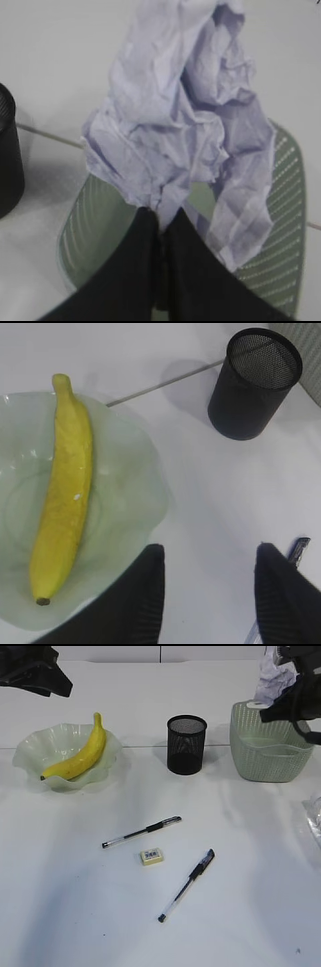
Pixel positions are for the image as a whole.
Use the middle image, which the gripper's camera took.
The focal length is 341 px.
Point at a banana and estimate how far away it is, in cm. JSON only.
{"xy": [62, 490], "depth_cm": 31.7}
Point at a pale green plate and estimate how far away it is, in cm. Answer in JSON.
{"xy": [135, 469], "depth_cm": 35.7}
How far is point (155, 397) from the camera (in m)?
0.429
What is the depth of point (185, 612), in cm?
33.7
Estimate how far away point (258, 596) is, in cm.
11.5
